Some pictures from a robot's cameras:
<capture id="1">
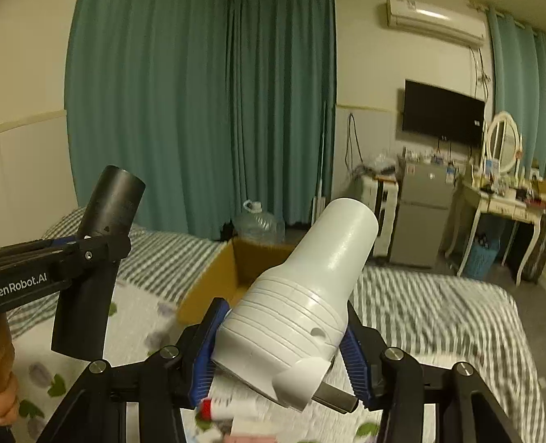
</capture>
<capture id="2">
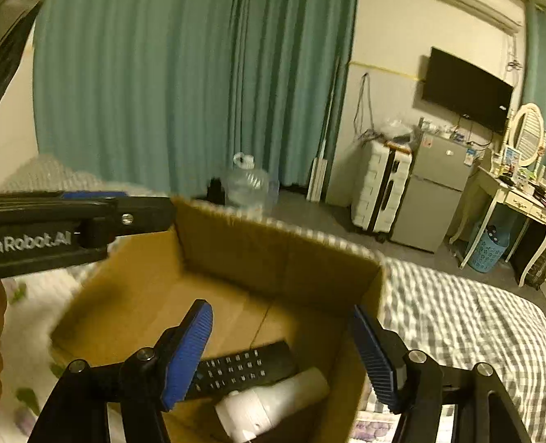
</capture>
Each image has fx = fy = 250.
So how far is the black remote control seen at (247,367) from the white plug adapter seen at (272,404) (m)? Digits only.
0.05
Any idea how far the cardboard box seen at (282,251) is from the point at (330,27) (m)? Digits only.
1.99
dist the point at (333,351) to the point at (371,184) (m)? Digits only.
1.43
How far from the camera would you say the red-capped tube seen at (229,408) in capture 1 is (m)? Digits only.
0.27
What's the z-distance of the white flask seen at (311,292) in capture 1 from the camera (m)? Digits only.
0.09
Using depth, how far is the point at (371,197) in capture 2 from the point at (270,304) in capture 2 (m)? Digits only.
1.44
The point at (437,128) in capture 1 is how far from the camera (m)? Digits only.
1.61
